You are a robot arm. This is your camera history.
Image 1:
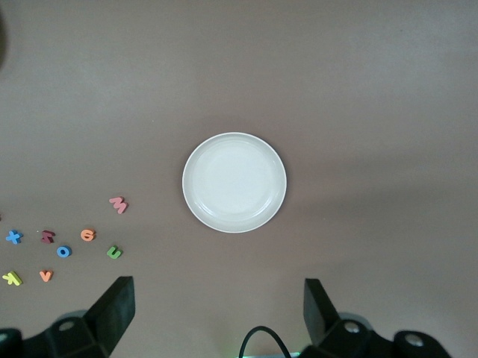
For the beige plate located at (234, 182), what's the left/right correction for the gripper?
0.003 meters to the right

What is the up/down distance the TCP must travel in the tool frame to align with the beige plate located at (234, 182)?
0.008 meters up

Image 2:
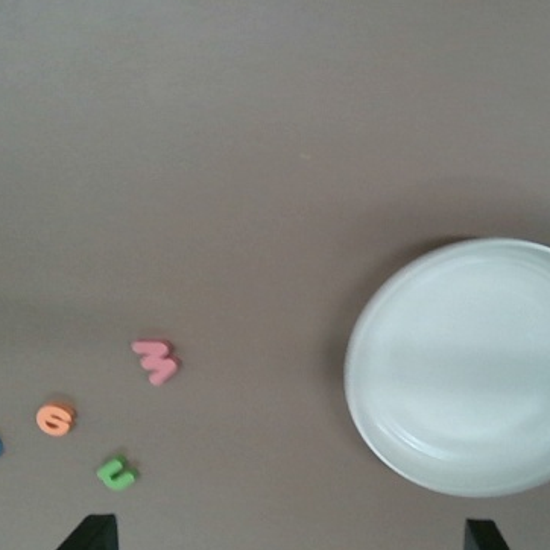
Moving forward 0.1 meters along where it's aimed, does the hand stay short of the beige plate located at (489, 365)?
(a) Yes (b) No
a

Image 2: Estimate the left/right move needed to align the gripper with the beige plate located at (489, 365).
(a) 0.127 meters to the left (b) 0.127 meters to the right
b

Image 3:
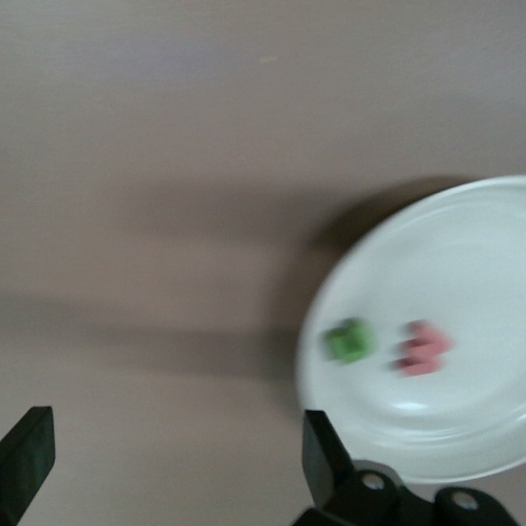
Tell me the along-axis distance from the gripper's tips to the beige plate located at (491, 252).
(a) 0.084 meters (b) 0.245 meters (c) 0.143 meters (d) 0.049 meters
a

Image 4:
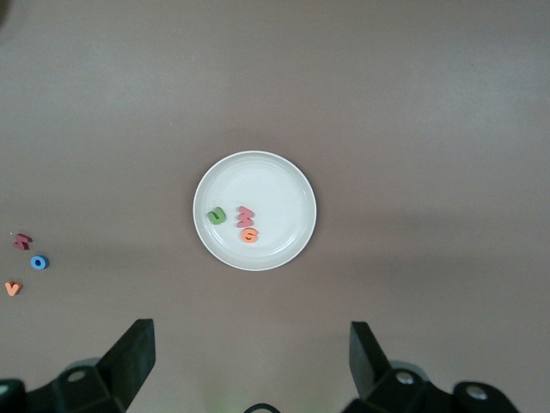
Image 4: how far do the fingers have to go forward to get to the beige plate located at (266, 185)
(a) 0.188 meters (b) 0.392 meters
b

